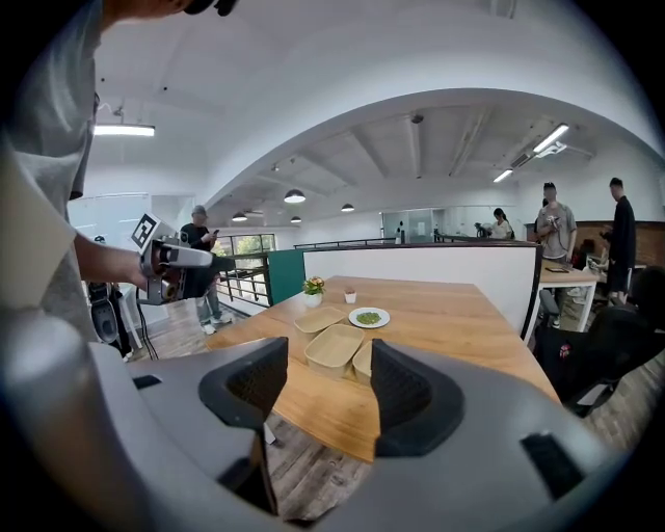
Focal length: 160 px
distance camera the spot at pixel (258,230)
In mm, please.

6013 millimeters

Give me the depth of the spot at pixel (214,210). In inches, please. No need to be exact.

181 inches

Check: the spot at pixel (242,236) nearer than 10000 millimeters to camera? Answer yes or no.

yes

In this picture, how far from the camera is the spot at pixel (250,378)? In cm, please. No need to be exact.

6 centimeters

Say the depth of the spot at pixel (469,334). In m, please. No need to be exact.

0.39 meters

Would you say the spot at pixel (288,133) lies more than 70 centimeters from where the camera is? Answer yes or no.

yes

